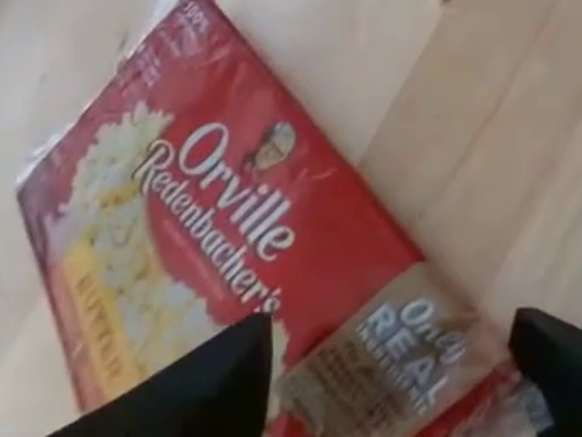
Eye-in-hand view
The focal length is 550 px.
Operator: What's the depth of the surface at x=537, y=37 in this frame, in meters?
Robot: About 0.114 m
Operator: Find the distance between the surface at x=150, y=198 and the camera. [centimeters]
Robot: About 16.1 cm
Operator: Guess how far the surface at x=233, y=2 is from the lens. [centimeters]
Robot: About 17.6 cm
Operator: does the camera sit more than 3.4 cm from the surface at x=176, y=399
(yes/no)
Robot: Yes
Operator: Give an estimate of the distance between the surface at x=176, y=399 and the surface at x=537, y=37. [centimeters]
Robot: About 10.1 cm
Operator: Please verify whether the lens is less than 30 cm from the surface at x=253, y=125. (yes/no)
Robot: Yes
